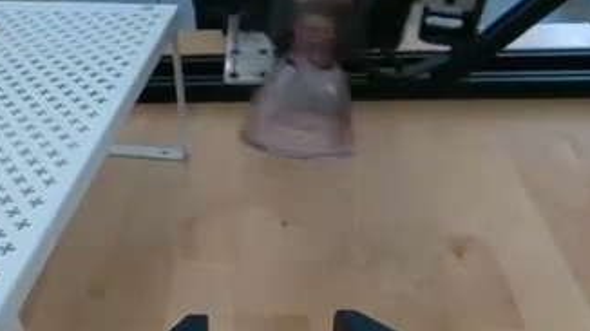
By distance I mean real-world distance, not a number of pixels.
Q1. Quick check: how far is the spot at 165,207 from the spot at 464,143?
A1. approximately 27.7 cm

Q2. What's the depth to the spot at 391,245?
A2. approximately 44.6 cm

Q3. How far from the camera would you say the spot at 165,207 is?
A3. approximately 47.1 cm

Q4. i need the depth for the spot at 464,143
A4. approximately 56.2 cm

